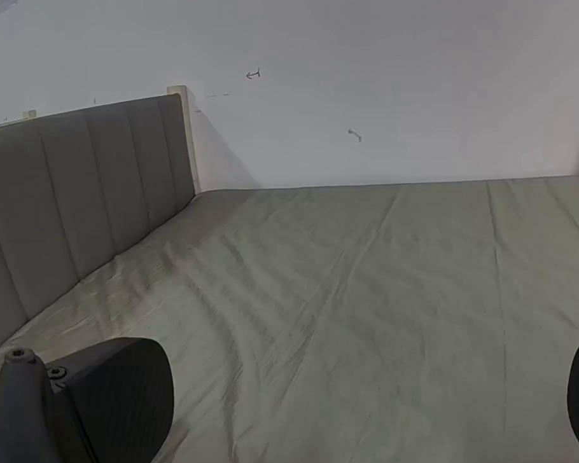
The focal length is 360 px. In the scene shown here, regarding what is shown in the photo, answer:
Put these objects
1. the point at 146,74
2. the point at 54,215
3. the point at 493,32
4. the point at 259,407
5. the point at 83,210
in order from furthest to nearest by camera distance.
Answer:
1. the point at 146,74
2. the point at 493,32
3. the point at 83,210
4. the point at 54,215
5. the point at 259,407

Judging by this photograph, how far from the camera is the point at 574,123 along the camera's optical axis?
922mm

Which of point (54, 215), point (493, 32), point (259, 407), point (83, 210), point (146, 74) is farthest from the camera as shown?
point (146, 74)

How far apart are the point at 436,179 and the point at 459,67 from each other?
0.385m

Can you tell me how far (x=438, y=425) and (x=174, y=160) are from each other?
1.044m

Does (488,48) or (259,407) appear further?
(488,48)

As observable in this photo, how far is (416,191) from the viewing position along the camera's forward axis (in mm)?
1038

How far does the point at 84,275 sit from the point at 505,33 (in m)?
1.355

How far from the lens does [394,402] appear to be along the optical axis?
386 mm

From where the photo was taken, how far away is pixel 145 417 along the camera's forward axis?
8.1 centimetres

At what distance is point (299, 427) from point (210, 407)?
113mm

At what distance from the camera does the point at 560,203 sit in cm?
79.0

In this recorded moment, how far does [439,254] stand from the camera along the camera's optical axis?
2.237 ft

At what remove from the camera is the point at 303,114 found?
1148 mm

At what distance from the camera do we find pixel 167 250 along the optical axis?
0.853m

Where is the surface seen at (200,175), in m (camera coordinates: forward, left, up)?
(1.333, 0.339, 0.200)

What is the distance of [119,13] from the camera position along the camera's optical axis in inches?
45.33

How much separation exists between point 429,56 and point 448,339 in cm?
89.1

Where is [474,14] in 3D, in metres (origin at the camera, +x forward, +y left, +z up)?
(0.870, -0.556, 0.668)

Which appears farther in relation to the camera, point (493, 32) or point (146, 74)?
point (146, 74)

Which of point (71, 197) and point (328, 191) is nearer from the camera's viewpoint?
point (71, 197)

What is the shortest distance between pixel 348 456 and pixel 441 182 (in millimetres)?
957

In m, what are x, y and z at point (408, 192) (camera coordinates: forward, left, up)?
(1.048, -0.358, 0.115)
